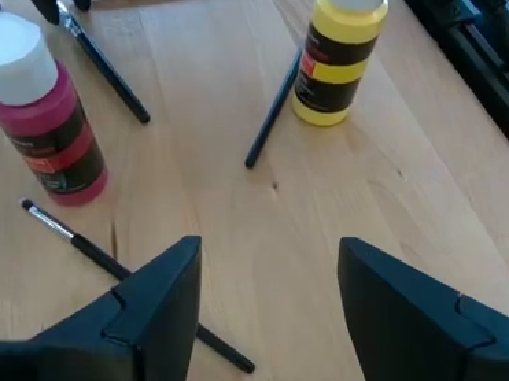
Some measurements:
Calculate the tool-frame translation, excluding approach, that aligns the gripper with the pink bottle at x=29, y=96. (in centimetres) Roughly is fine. 8 centimetres left and 3 centimetres up.
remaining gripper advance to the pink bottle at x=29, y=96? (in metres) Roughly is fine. ~0.07 metres.
